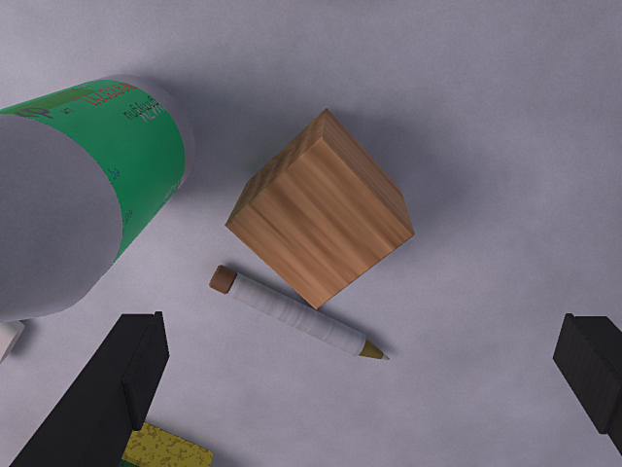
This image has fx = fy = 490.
Can you measure the bottle at (83, 186) to the marker at (293, 313)? Tell me briefly.
Estimated: 12.4 centimetres.

Of the cube at (321, 211) and the spot at pixel (40, 52), which has the smaller depth? Answer in a sentence.
That would be the cube at (321, 211).

Please estimate how far the cube at (321, 211) lies from the spot at pixel (40, 52). Tell me briefly.
Just about 12.9 centimetres.

How far into the scene is the spot at pixel (341, 326), counting from the camera? Tell me briefly.
Looks like 23.0 centimetres.

does the spot at pixel (447, 83) exceed 10 centimetres in distance from the camera
Return a boolean.
true

how much further is the marker at (293, 313) than the bottle at (83, 186) from the cam
Tell me briefly.
Estimated 10.4 centimetres.

Does the spot at pixel (548, 164) or the spot at pixel (67, 333) sit farther from the camera? Tell me briefly.
The spot at pixel (67, 333), by depth.

How far would I have to move to get from the spot at pixel (67, 333) to the spot at pixel (170, 413) in a straight line? Tell me briefly.
Best guess: 7.0 centimetres.

